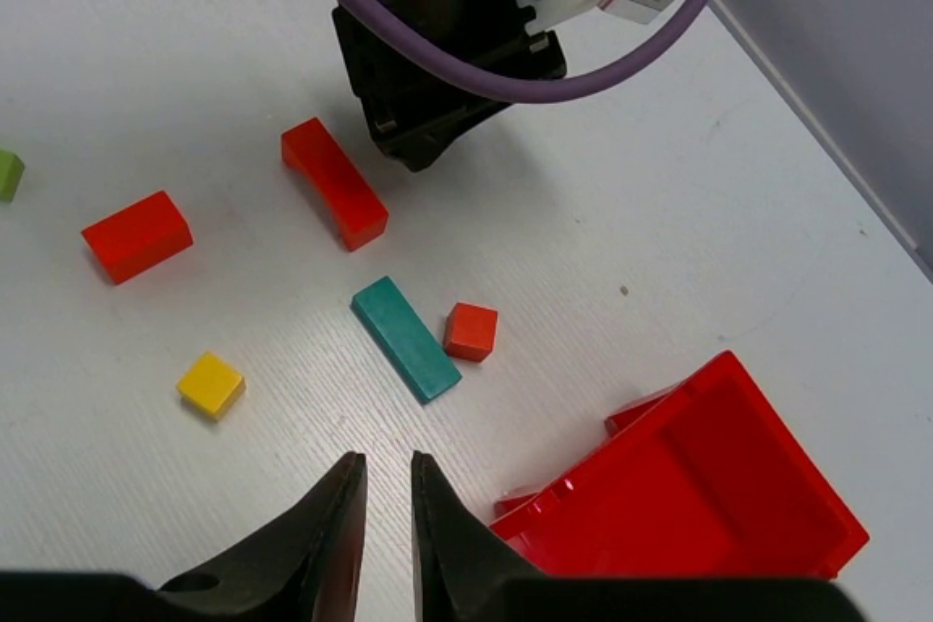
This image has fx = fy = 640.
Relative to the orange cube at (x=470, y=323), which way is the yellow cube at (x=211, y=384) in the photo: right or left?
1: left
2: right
1
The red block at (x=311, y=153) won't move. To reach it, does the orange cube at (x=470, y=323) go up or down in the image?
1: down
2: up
2
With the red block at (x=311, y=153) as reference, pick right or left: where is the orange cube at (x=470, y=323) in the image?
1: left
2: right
2
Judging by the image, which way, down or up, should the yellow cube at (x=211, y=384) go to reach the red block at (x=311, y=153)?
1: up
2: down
1
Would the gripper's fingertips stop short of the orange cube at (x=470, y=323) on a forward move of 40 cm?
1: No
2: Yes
1
